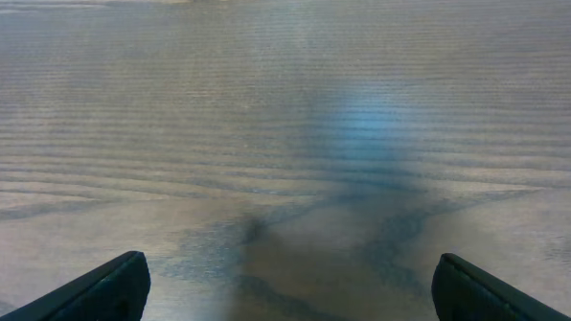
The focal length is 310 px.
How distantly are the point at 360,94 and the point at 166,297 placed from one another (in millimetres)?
170

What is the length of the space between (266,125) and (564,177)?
0.584 ft

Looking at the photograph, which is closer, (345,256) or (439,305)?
(439,305)

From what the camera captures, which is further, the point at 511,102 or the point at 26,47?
the point at 26,47

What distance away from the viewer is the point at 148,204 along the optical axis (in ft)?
0.61

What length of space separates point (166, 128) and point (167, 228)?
0.07 metres

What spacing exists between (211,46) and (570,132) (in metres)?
0.25

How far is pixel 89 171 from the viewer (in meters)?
0.20

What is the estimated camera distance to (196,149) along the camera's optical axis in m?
0.20

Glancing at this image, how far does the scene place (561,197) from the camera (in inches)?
6.71

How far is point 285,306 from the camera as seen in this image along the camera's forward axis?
0.518ft

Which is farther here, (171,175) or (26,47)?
(26,47)

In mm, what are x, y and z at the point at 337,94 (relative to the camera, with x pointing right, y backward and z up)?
(36, -211, 45)

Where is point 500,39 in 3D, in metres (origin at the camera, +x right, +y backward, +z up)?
(0.156, -0.222, 0.088)

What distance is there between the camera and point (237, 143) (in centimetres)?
20.1

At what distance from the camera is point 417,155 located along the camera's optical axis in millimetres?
188

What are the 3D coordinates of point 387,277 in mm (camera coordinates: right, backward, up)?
(53, -160, -60)

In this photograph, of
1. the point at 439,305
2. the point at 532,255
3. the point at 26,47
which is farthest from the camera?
the point at 26,47

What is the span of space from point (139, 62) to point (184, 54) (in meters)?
0.04

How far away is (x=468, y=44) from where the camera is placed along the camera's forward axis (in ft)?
0.73

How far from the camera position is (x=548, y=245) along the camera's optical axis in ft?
0.53

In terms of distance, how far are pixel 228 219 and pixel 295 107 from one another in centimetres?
8.5

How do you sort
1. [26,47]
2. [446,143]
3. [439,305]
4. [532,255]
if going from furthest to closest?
[26,47], [446,143], [532,255], [439,305]
